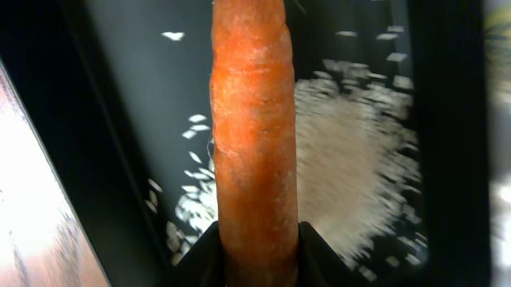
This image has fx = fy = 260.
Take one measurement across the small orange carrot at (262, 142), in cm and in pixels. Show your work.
Actual span ≈ 2.4 cm
Endpoints: (214, 144), (295, 142)
Span in the image = sqrt((295 - 214)^2 + (144 - 142)^2) = 81 px
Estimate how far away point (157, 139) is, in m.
0.129
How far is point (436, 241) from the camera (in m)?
0.178
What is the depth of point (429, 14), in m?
0.140
